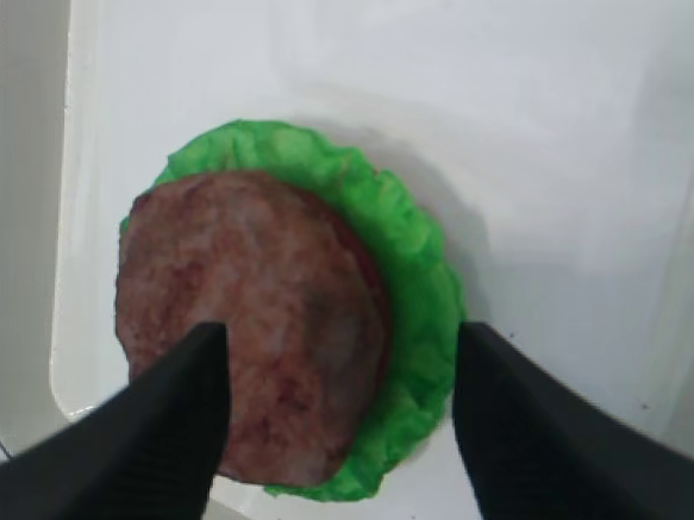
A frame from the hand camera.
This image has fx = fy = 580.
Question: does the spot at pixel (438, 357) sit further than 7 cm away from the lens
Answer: Yes.

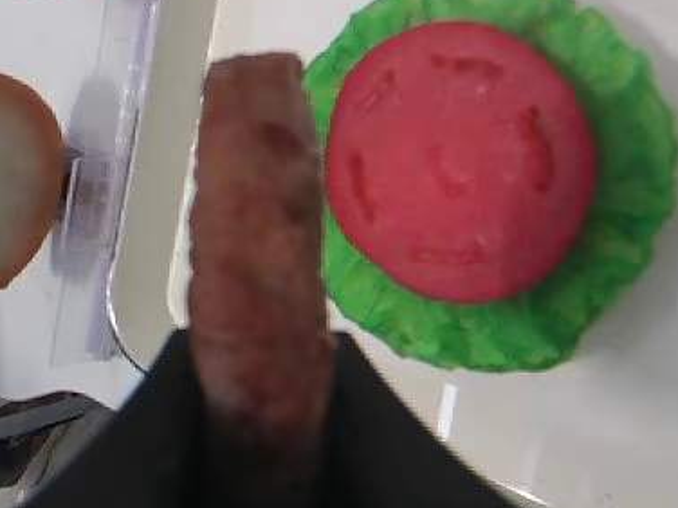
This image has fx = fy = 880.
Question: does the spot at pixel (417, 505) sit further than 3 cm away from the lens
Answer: Yes.

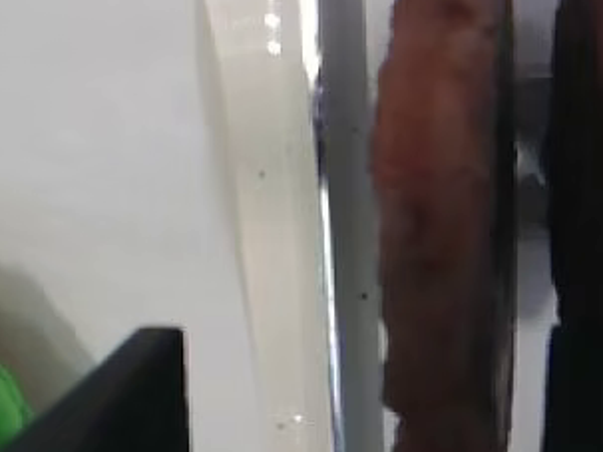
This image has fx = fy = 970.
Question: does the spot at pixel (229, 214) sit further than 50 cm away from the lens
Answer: No.

